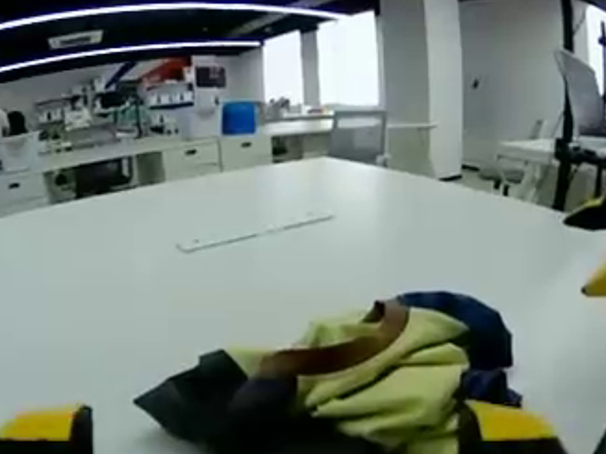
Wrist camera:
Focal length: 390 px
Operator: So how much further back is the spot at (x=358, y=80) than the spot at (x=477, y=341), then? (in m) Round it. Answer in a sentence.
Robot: The spot at (x=358, y=80) sits 5.47 m further back.
